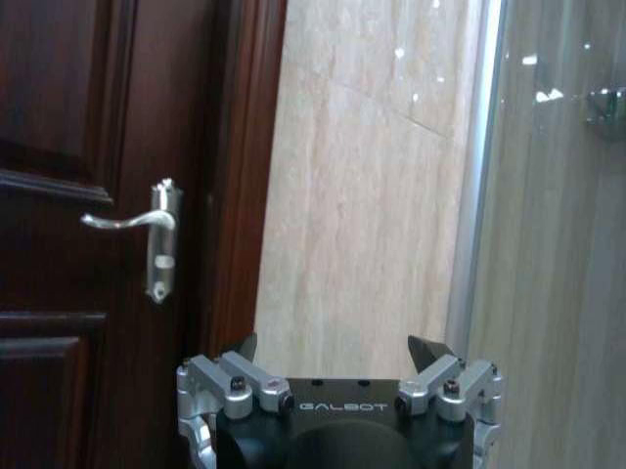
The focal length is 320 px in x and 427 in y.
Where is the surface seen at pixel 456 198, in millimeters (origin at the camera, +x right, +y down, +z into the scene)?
(319, -64, 738)

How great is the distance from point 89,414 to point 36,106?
0.333 metres

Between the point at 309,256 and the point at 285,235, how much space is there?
54 mm

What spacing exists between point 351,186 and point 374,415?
0.474m

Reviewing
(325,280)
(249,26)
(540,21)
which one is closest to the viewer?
(249,26)

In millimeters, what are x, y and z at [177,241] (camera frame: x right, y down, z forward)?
(-228, 8, 514)

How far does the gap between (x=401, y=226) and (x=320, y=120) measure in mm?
240

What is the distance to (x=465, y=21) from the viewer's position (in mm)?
719

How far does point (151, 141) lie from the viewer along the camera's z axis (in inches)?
19.17

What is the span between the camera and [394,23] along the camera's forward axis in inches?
23.92

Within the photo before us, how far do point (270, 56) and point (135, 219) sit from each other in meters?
0.258

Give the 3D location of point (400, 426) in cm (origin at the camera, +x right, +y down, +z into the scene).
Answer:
(3.0, 5.2, 11.5)

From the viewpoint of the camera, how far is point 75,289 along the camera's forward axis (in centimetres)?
45.1

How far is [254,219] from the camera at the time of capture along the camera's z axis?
0.462 meters

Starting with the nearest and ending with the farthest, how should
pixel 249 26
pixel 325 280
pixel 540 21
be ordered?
pixel 249 26, pixel 325 280, pixel 540 21

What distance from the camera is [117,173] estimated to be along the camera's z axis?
46.8cm

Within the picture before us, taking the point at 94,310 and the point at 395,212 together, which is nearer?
the point at 94,310

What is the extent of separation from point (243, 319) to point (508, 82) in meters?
0.702

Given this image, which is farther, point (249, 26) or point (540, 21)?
point (540, 21)

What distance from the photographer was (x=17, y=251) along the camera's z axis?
416 mm

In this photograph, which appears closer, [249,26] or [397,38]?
[249,26]

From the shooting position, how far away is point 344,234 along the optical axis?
1.883 feet

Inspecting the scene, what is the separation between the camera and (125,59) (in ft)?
1.520
